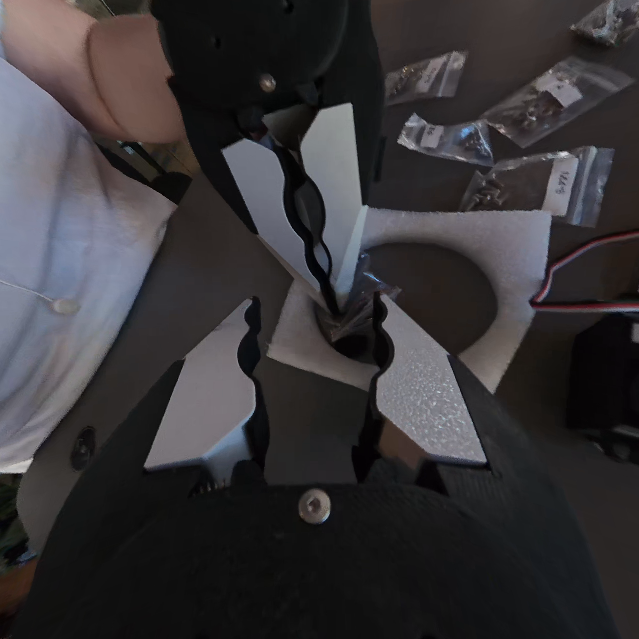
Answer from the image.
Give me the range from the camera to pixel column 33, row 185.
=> 20 centimetres
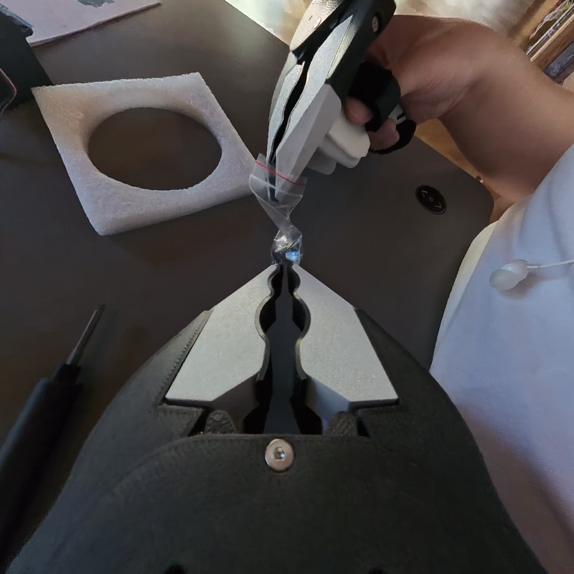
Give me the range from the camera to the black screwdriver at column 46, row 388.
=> 11 centimetres
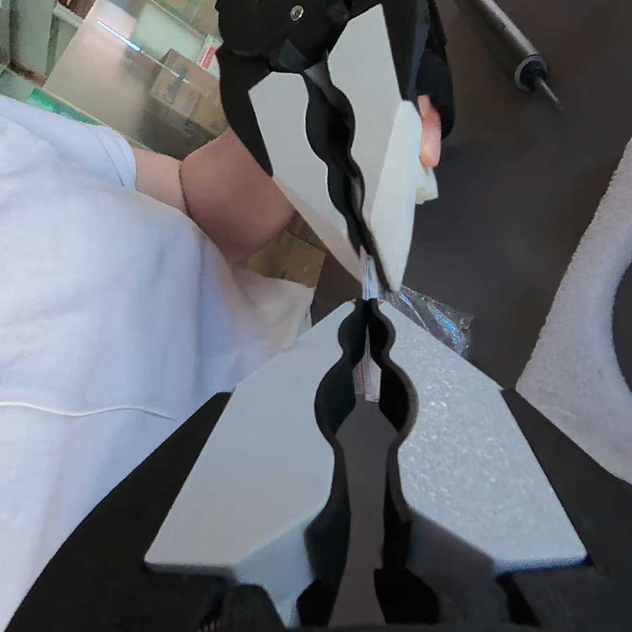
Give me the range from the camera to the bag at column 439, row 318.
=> 18 centimetres
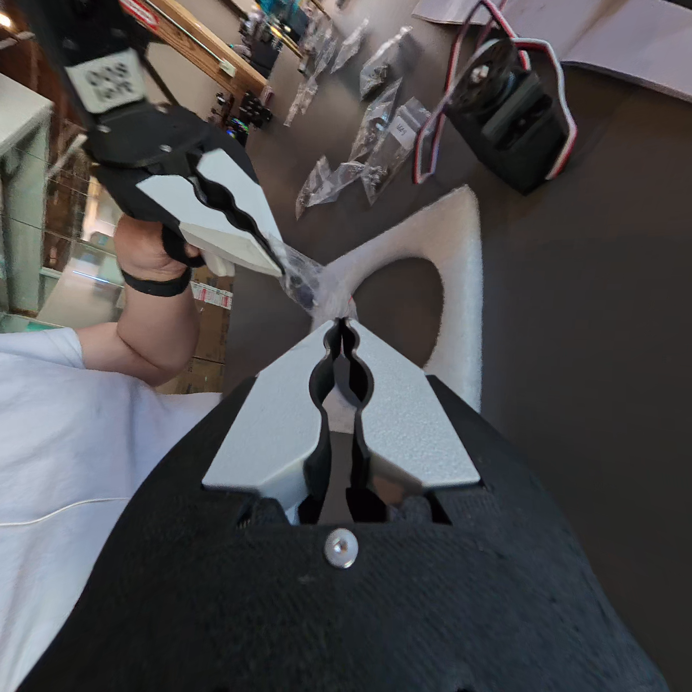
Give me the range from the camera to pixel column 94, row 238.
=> 267 centimetres
